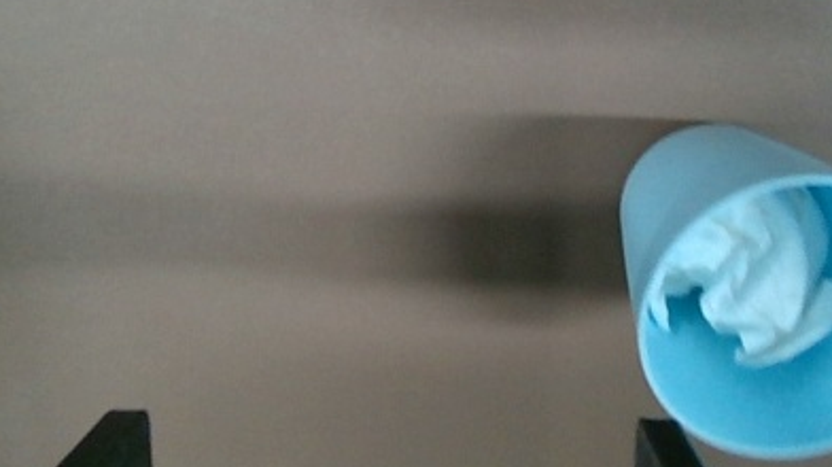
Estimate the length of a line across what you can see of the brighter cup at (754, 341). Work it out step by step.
Actual span ≈ 8.0 cm
Edge pixels: (711, 442), (829, 167)
Span in the image = √((829 − 711)² + (442 − 167)²) = 299 px
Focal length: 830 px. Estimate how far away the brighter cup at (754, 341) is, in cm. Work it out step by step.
Depth = focal length × actual span / span in the image = 830 × 8.0 / 299 = 22.2 cm
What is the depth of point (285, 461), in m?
0.313
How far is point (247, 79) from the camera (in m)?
0.267
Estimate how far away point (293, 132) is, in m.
0.273
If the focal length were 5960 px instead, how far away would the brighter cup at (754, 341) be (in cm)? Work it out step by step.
Depth = focal length × actual span / span in the image = 5960 × 8.0 / 299 = 159.5 cm
